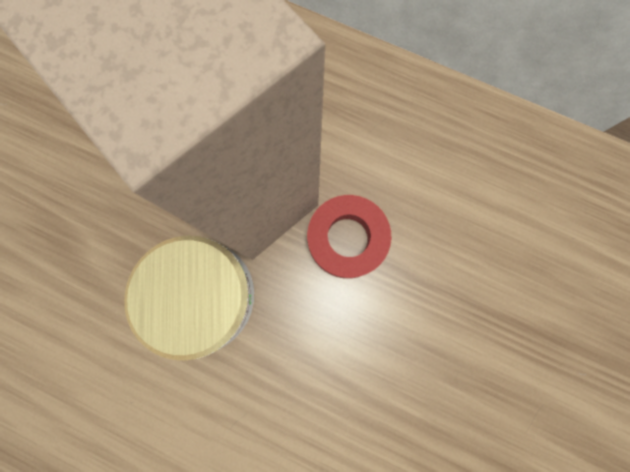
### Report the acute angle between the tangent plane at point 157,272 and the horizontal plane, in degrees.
0 deg

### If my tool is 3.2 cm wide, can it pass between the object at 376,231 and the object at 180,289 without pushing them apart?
yes

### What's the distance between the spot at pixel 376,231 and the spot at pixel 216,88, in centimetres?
18.7 cm

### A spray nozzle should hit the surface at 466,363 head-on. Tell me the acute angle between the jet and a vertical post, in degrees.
0 deg

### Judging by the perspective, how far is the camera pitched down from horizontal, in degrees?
81 deg

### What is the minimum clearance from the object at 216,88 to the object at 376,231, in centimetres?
0.5 cm

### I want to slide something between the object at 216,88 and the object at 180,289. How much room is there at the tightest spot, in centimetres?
0.6 cm

